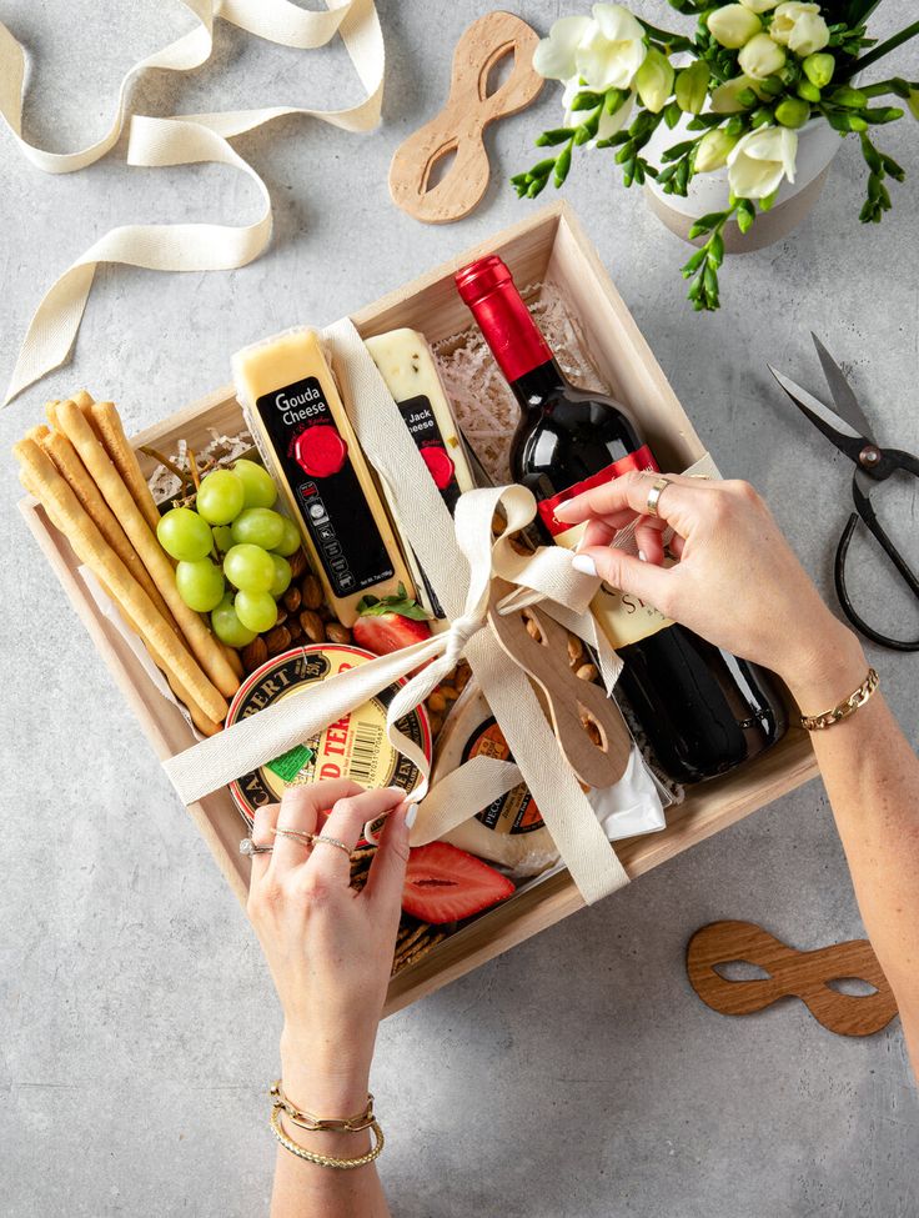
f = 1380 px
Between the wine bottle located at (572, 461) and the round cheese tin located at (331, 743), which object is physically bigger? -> The wine bottle
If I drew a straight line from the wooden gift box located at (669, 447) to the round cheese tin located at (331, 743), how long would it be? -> Roughly 23.9 cm
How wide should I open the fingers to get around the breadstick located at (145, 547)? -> Roughly 1.1 cm
